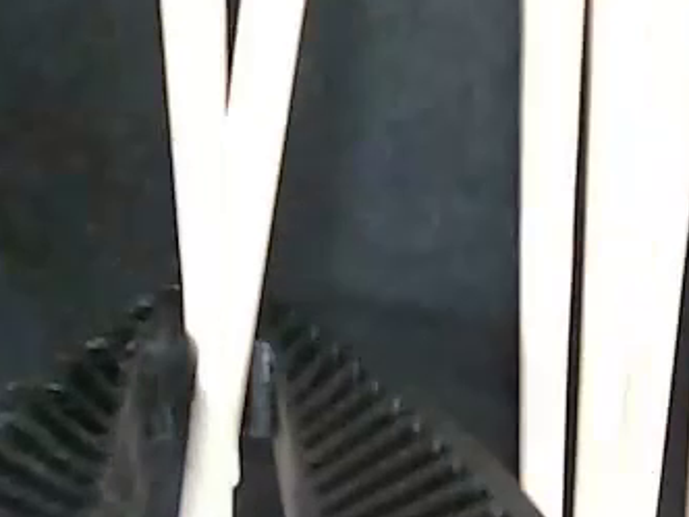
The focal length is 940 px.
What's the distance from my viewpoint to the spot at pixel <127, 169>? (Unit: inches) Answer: 4.4in.
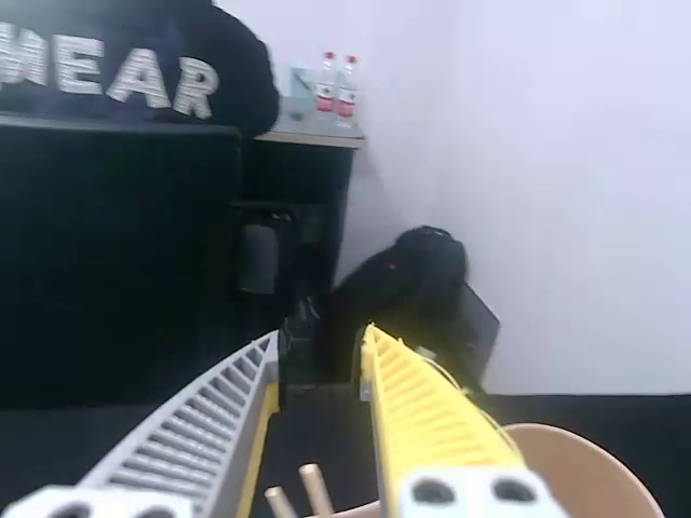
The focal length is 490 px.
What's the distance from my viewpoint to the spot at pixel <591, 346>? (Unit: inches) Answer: 32.8in.
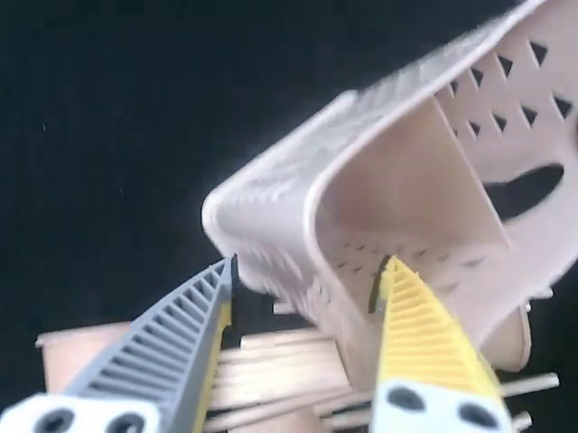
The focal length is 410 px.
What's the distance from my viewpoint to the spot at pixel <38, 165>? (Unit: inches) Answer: 11.5in.
